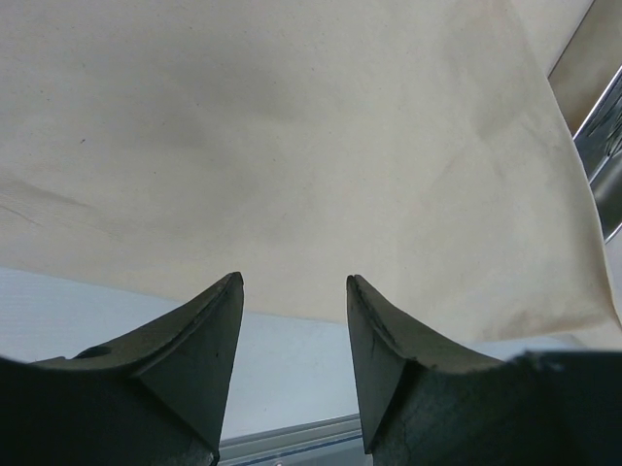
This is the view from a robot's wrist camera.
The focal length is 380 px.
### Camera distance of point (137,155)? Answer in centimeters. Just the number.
18.8

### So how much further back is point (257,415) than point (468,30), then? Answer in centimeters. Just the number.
16.0

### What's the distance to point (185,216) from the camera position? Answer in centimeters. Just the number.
21.8

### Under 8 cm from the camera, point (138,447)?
Yes.

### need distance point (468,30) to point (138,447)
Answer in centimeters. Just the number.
25.1

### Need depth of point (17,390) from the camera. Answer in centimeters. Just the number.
4.0

